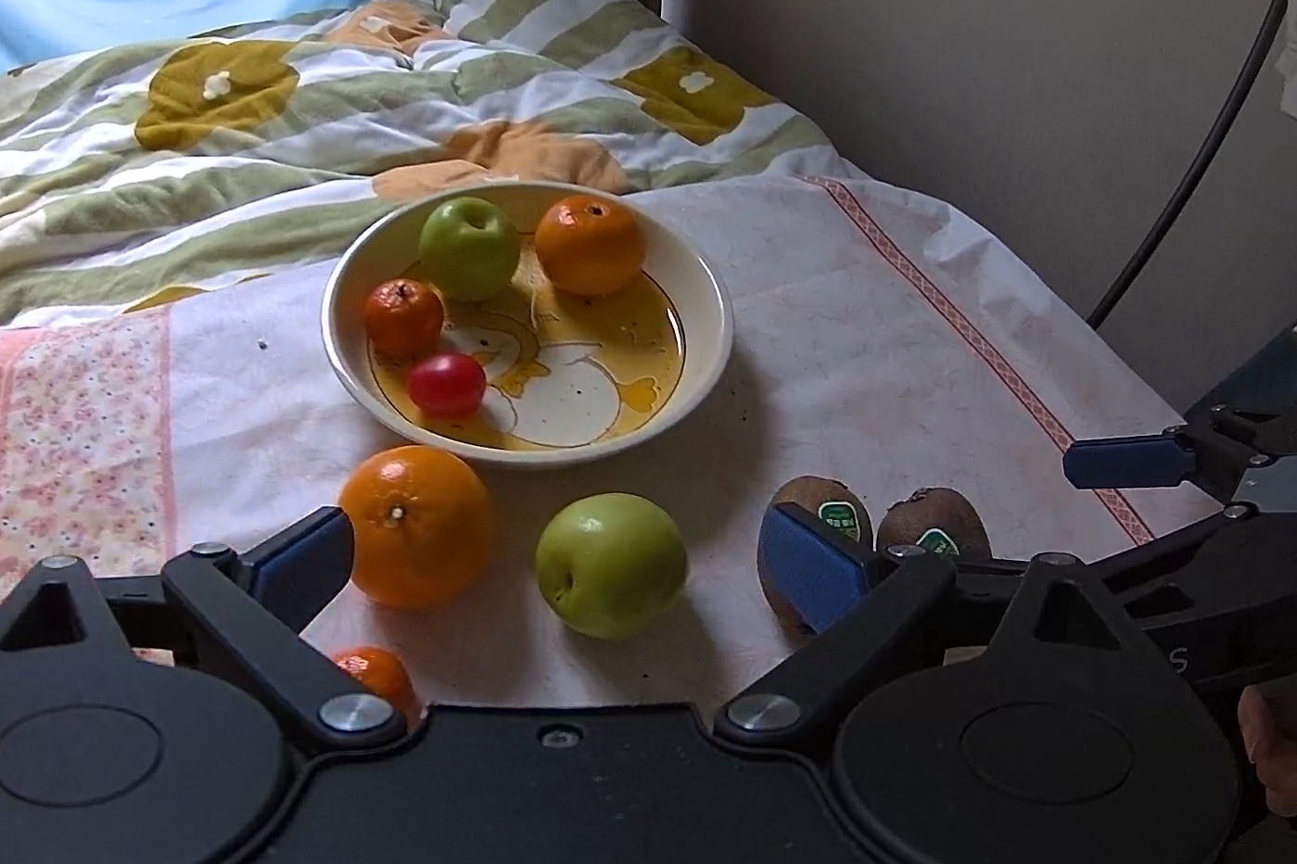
> Can you tell whether the red tomato at x=444, y=385 is broader than 7.2cm? (Y/N)
N
> From where this photo was taken, how far away is the red tomato at x=444, y=385?
Roughly 29.7cm
> How much distance separates the camera from the flowered quilt at x=84, y=188?
Roughly 73.9cm
